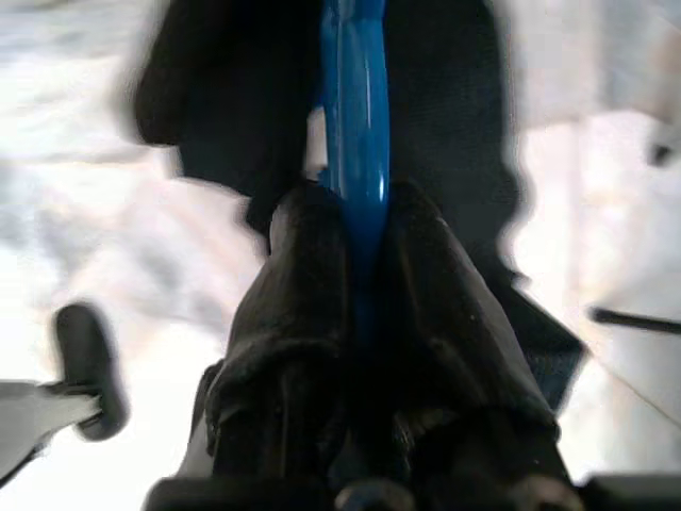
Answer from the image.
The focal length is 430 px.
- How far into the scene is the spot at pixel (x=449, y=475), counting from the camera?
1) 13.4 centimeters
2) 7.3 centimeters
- 2)
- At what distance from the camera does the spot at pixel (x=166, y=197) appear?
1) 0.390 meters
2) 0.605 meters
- 2)
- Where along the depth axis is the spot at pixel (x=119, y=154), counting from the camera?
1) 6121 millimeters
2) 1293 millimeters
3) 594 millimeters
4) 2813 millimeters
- 3)
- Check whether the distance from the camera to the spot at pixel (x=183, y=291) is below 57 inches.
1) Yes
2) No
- 1)
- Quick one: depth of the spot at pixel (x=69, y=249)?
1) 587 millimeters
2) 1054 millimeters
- 1)
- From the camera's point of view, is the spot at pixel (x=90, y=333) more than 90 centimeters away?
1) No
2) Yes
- 1)
